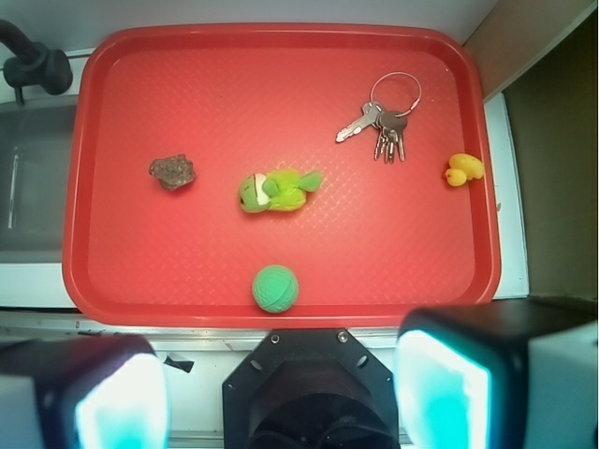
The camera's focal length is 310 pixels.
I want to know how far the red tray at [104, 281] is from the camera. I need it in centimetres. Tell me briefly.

It's about 28.0 centimetres away.

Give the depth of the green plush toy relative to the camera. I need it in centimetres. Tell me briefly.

Somewhere near 26.3 centimetres.

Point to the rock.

[171, 171]

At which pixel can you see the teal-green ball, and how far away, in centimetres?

[274, 288], 25.7 centimetres

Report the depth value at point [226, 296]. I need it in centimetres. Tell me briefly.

Roughly 28.2 centimetres from the viewpoint.

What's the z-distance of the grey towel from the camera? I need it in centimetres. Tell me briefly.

I can't find the grey towel in this picture.

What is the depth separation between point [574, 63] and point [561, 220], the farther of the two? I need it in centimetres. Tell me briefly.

Estimated 4.1 centimetres.

